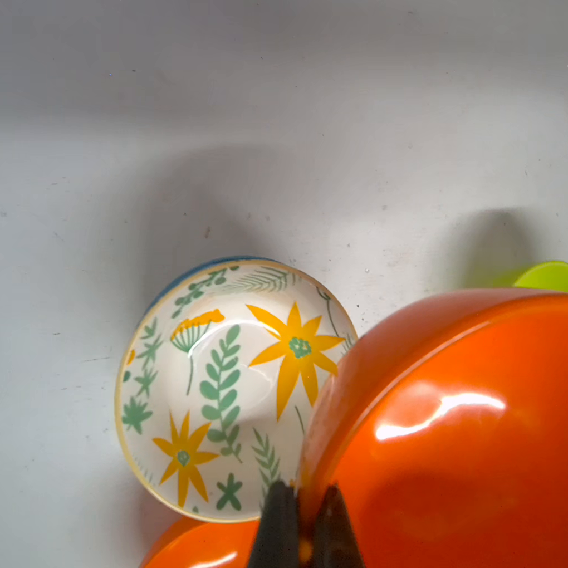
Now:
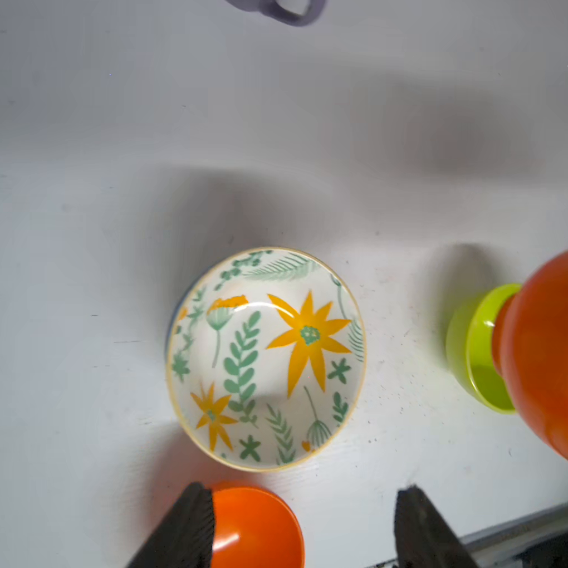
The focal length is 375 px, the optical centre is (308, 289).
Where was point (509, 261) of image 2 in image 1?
[547, 228]
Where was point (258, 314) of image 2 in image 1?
[237, 328]
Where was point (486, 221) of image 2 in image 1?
[519, 179]
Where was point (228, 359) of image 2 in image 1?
[205, 382]
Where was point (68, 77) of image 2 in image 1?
out of view
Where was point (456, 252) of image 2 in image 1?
[482, 221]
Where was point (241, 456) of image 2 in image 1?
[218, 505]
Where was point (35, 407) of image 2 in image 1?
[4, 436]
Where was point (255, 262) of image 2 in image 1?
[219, 281]
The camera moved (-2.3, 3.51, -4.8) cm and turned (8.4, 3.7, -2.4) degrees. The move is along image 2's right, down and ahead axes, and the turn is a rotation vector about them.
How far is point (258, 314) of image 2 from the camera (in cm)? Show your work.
Same point in image 1: (237, 328)
Lens distortion: small
Without the rotation = (237, 328) rotated by (-8.4, -3.7, 2.4) degrees = (206, 382)
Disparity in y = 382 - 314 = 68 px
Pixels from centre = 382 - 289 = 93 px
Depth = (focal length · move down - pixels from centre · move ahead) / disparity = (375 · 3.51 - 93 · (-4.8)) / 68 = (1316.25 - (-446.4)) / 68 = 1762.65 / 68 = 25.9 cm
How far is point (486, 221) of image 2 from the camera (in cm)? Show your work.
Same point in image 1: (519, 179)
Lens distortion: small, but non-square pixels can throw off triangulation
Depth by eye ≈ 40.3 cm
